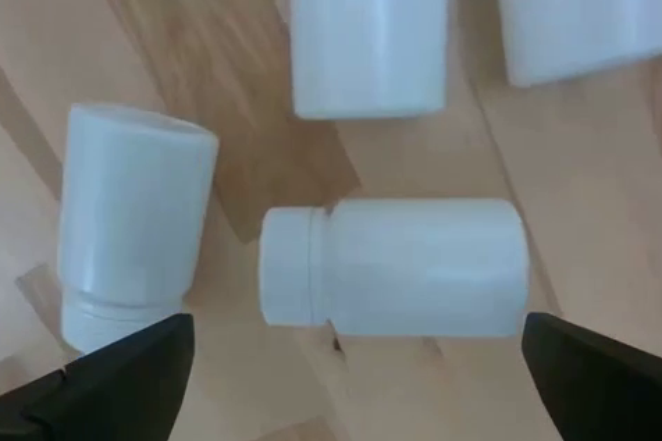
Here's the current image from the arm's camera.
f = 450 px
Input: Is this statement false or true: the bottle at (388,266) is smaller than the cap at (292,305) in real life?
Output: False
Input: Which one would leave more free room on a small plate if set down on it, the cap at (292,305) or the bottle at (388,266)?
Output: The cap
